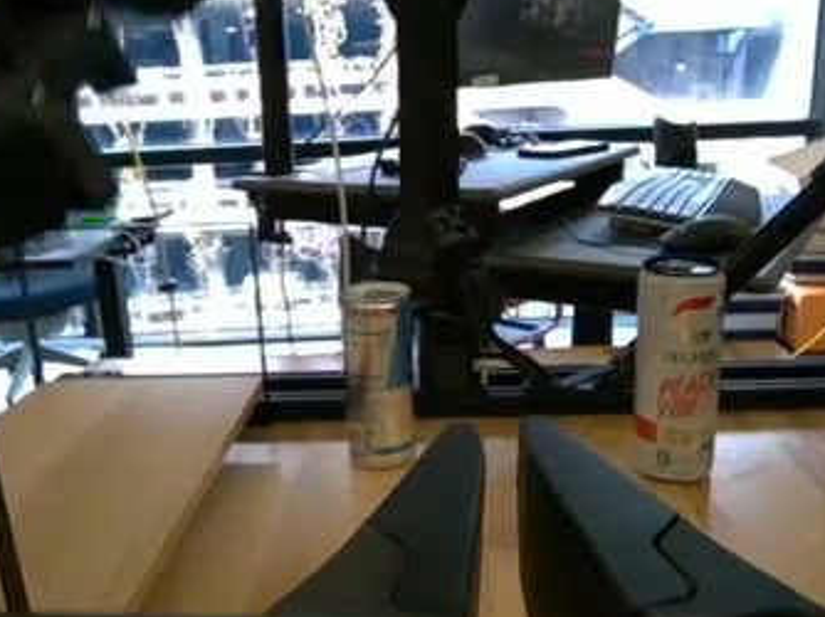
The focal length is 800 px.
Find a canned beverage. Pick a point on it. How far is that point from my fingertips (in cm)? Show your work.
Where the fingertips would meet: pixel (481, 454), depth ≈ 11.0 cm
Canned beverage: pixel (381, 420), depth ≈ 59.7 cm
Ahead = object depth − fingertip depth = 59.7 − 11.0 = 48.7 cm
Right of the fingertips ≈ -2.9 cm
Down from the fingertips ≈ 6.0 cm
Total distance = √(ahead² + right² + down²) = √(48.7² + (-2.9)² + 6.0²) = 49.2 cm
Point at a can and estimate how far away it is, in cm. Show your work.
Position in the image: (673, 396)
Edges: (672, 480), (683, 258)
Apparent size = √((683 − 672)² + (480 − 258)²) = 222 px
Physical size ≈ 15.6 cm
Depth = focal length × physical size / apparent size = 800 × 15.6 / 222 = 56.2 cm
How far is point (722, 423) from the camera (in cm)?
65.8
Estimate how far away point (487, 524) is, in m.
0.094
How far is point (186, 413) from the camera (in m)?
0.610
